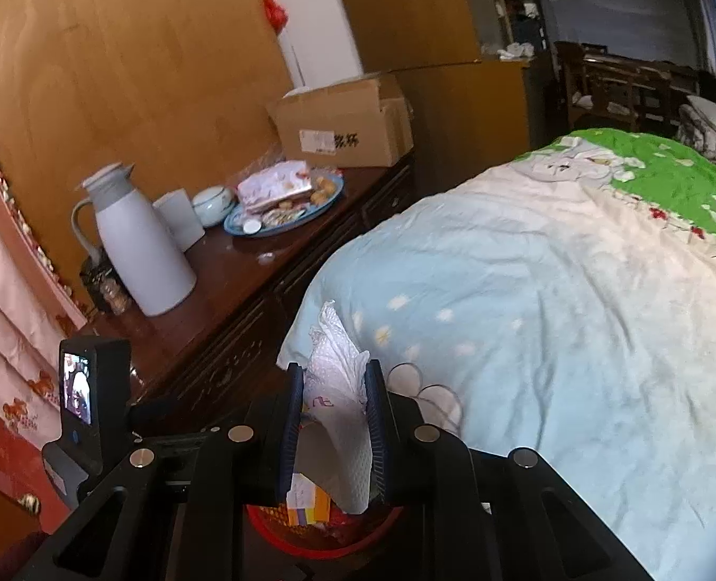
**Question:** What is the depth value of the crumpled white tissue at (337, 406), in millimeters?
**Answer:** 111 mm

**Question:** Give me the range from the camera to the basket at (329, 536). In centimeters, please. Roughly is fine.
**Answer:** 36 cm

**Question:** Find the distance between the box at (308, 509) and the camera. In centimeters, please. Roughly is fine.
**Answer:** 38 cm

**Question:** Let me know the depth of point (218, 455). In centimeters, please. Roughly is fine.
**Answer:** 6 cm

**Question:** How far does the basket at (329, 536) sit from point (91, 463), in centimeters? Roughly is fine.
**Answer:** 36 cm

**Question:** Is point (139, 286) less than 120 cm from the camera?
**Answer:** yes

